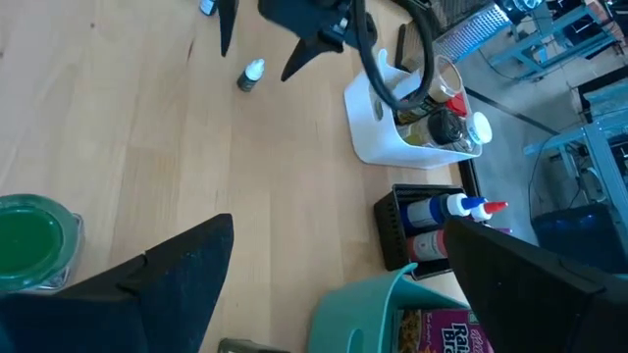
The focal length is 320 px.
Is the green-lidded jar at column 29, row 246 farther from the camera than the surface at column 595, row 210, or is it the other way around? surface at column 595, row 210
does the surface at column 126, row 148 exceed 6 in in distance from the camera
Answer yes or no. Yes
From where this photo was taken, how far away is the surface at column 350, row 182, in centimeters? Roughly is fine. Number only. 42
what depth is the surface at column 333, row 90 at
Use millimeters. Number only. 455
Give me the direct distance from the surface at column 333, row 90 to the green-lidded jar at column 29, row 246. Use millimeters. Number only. 381
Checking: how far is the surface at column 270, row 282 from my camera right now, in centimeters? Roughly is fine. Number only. 32
